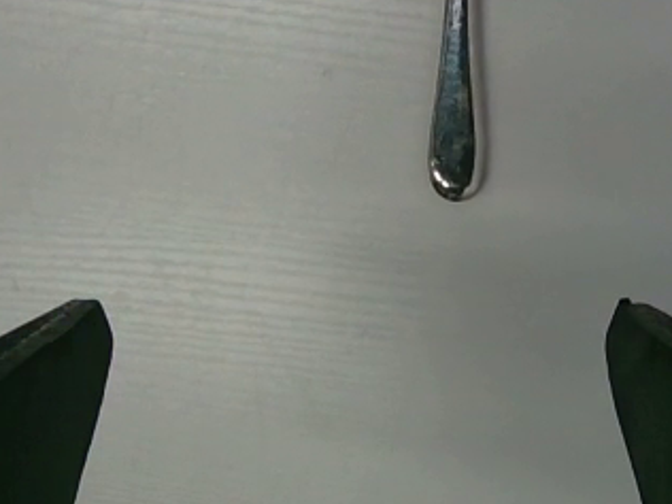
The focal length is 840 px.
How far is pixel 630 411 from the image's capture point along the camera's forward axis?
136mm

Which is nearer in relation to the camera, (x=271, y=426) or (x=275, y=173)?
(x=275, y=173)

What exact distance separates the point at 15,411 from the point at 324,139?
0.160 m

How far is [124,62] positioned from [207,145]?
37 mm

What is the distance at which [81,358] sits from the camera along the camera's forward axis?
0.140 meters

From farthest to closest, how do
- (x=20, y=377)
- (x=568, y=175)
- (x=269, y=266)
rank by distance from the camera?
(x=269, y=266), (x=568, y=175), (x=20, y=377)

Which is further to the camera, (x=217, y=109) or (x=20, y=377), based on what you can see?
(x=217, y=109)

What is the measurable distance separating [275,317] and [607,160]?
0.377ft

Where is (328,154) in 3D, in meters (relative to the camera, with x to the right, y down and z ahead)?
(-0.002, -0.031, 0.260)

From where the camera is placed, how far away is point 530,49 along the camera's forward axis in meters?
0.243

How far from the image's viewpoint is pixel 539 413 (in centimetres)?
26.9

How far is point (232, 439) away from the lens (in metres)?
0.287

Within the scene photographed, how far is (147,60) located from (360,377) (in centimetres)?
12.2

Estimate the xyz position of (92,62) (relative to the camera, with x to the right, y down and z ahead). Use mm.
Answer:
(-77, -60, 264)

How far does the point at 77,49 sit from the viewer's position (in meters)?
0.263

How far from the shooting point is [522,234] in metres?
0.257

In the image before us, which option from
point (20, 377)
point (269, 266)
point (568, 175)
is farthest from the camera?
point (269, 266)

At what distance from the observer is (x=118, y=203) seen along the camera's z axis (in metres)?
0.274

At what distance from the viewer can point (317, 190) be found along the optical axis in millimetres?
263

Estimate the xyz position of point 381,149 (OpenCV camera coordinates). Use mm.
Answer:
(14, -32, 257)

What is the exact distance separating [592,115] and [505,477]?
0.120 metres

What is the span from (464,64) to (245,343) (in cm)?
11.4

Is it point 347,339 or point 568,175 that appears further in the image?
point 347,339
